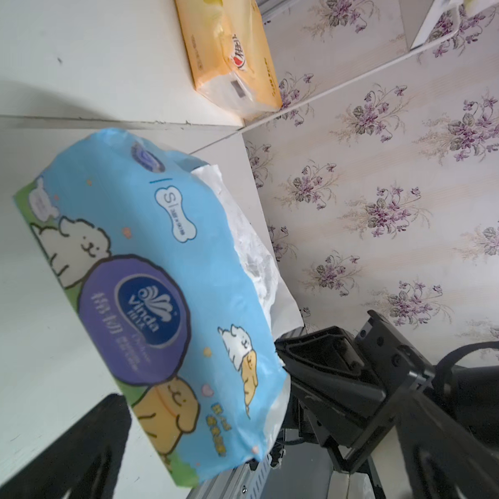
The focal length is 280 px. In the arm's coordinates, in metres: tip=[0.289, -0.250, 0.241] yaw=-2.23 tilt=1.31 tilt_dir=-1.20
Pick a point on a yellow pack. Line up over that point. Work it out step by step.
Yellow pack: at (221, 25)
Going straight down, the gripper lands at: (234, 405)
Error right in the image ≈ -0.014 m
Error up in the image ≈ 0.240 m
Image right, in the arm's axes = (cos(yaw), sin(yaw)) = (cos(-2.23), sin(-2.23)) = (-0.612, -0.790)
Image up, in the arm's axes = (-sin(yaw), cos(yaw)) = (0.790, -0.612)
Move = error right × image right + error up × image up = -0.014 × (-0.612, -0.790) + 0.240 × (0.790, -0.612) = (0.198, -0.136) m
Target = tip + move = (0.289, -0.250) + (0.198, -0.136) = (0.487, -0.386) m
Distance to move = √(0.198² + (-0.136)²) = 0.240 m
Lined up before moving (within 0.02 m)? 0.240 ≥ 0.02, so no
